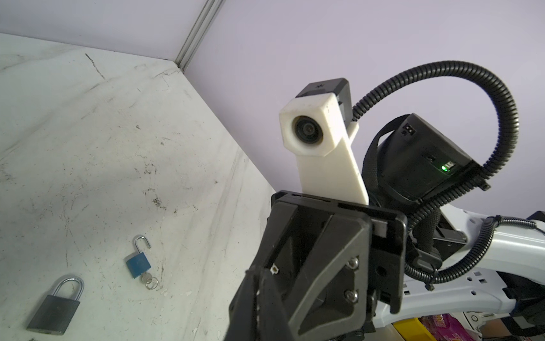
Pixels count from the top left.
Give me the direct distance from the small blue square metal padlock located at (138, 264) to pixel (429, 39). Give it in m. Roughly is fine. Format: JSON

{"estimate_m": 0.72}

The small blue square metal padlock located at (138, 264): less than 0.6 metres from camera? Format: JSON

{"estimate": true}

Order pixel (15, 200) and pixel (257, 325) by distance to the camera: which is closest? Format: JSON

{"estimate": "pixel (257, 325)"}

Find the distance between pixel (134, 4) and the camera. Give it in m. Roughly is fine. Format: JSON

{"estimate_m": 0.48}

